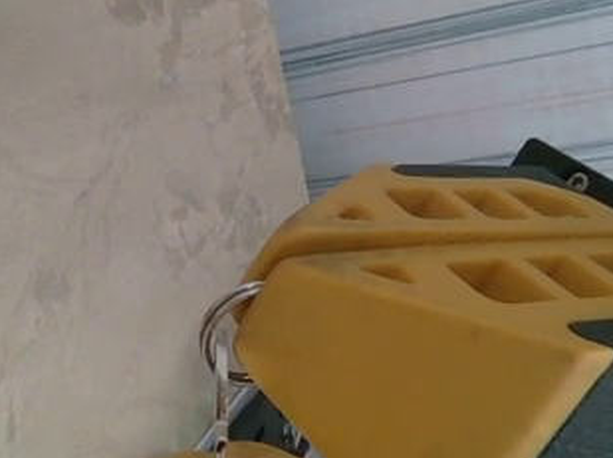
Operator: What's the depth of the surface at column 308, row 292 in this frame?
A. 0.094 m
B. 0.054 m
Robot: A
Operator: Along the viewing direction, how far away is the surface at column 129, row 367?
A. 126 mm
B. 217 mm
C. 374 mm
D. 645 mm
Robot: C
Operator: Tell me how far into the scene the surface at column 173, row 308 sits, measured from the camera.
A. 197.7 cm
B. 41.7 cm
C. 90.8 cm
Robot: B
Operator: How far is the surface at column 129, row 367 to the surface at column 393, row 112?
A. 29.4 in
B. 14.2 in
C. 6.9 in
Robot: B
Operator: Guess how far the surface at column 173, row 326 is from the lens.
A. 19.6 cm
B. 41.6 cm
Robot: B
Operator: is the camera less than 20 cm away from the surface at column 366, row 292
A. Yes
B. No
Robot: A
